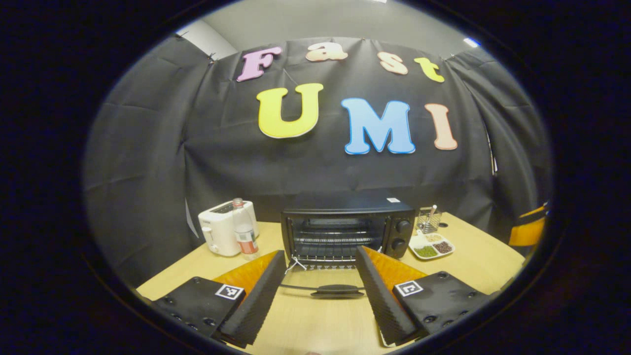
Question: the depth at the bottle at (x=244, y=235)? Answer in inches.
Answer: 16.8 inches

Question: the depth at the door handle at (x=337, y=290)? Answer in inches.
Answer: 10.8 inches

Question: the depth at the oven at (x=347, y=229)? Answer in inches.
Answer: 21.6 inches

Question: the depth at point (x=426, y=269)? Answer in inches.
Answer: 11.8 inches

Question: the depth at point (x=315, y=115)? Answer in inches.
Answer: 27.0 inches

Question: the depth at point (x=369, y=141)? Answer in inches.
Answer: 27.1 inches

